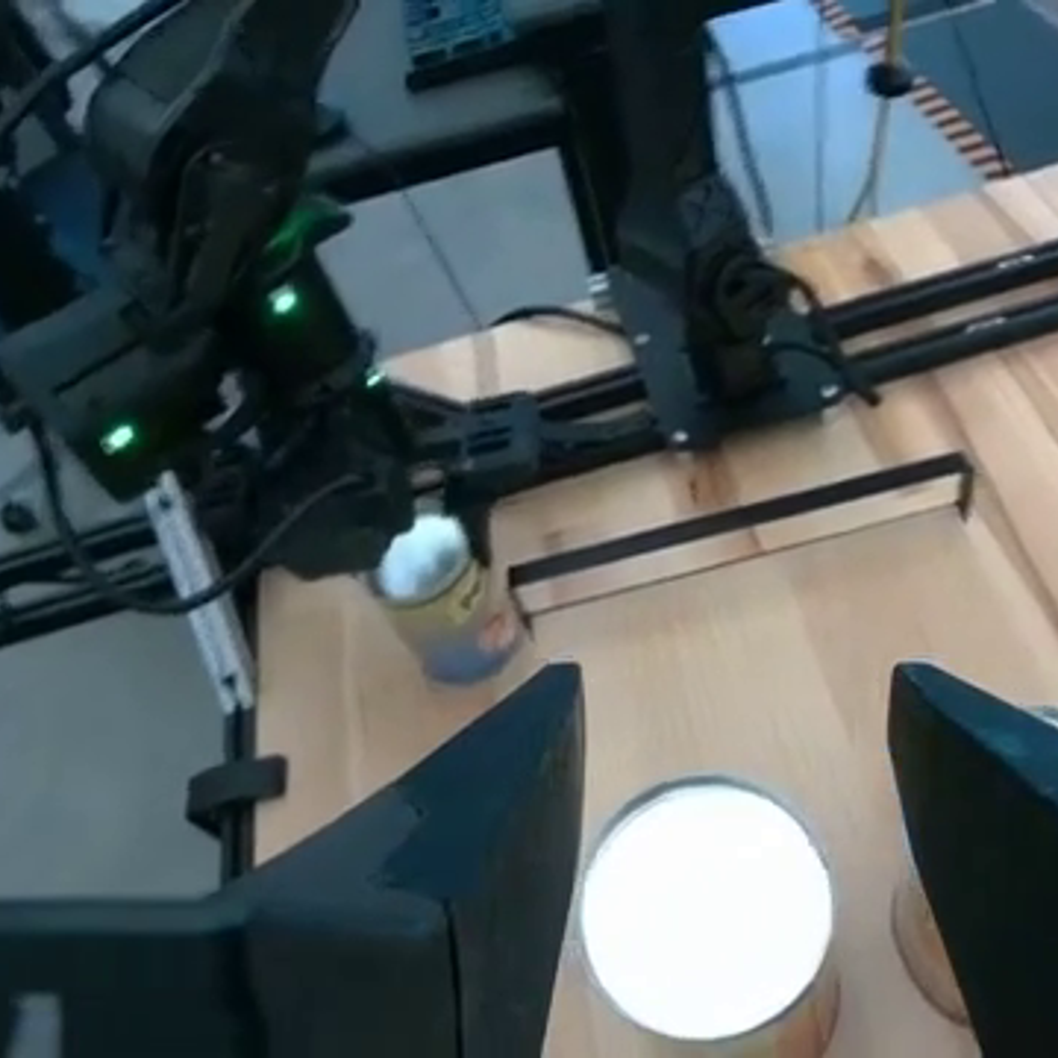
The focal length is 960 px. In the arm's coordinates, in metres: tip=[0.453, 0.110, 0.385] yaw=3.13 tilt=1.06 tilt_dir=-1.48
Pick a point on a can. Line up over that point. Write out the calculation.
Can: at (706, 900)
Where the gripper would land: below the image
Gap right in the image ≈ -0.027 m
Gap up in the image ≈ 0.031 m
Image right, in the arm's axes = (cos(yaw), sin(yaw)) = (cos(3.13), sin(3.13)) = (-1.000, 0.012)
Image up, in the arm's axes = (-sin(yaw), cos(yaw)) = (-0.012, -1.000)
Move = gap right × image right + gap up × image up = -0.027 × (-1.000, 0.012) + 0.031 × (-0.012, -1.000) = (0.027, -0.031) m
Goal = tip + move = (0.453, 0.110) + (0.027, -0.031) = (0.480, 0.079) m
Length of the move = √(0.027² + (-0.031)²) = 0.041 m
Lined up before the move (within 0.02 m)? 0.041 ≥ 0.02, so no
